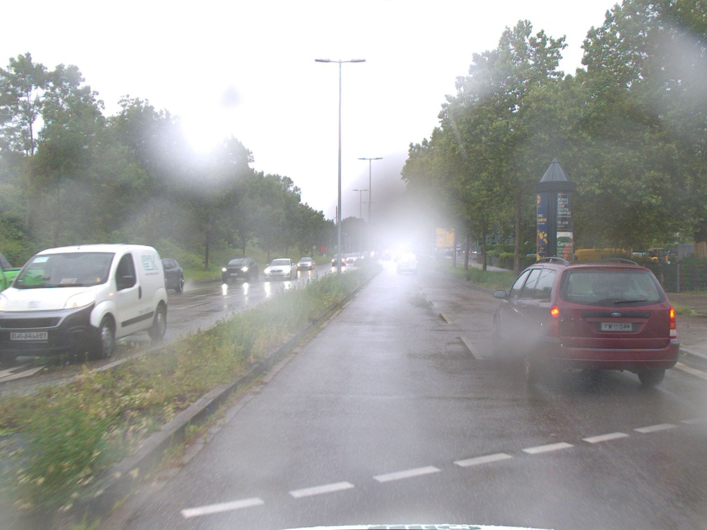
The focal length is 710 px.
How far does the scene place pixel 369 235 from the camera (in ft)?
221

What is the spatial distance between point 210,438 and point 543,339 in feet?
13.2

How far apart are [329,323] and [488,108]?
21886mm

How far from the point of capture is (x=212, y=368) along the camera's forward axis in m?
7.70

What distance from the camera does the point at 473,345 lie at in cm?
1238

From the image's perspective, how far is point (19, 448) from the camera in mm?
4326

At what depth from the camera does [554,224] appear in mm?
28566

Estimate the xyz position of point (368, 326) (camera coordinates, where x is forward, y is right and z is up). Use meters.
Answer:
(15.65, 0.34, -1.29)

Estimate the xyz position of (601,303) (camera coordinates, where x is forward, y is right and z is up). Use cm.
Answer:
(764, 269, -40)

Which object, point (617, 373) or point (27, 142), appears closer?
point (617, 373)

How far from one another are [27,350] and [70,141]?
84.7 feet

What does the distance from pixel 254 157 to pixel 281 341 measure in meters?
55.7

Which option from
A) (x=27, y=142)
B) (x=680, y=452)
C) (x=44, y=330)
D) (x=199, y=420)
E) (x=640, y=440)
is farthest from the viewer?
(x=27, y=142)

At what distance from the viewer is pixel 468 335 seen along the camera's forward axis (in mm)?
13762

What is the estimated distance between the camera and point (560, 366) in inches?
294

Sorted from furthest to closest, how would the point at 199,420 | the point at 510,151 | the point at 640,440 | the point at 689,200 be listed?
1. the point at 510,151
2. the point at 689,200
3. the point at 640,440
4. the point at 199,420

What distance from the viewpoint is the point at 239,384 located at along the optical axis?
25.5 ft

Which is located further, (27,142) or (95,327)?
(27,142)

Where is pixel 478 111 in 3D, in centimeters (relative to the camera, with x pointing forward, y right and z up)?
(3541, 627, 734)

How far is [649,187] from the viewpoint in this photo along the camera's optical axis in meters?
32.2

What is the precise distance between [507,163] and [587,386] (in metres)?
28.1

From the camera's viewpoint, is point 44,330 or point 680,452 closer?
point 680,452

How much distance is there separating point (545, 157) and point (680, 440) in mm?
28368
